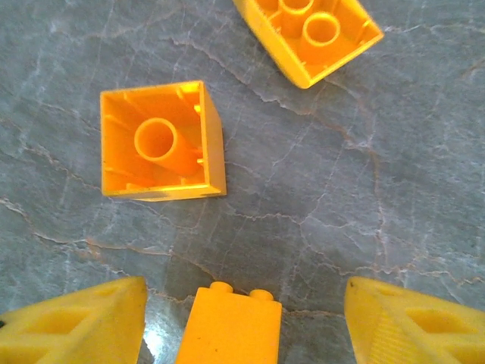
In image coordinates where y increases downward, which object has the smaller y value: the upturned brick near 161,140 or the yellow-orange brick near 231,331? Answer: the upturned brick
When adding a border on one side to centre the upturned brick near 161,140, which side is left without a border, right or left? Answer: right
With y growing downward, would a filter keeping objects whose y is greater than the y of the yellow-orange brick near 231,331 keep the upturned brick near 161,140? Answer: no
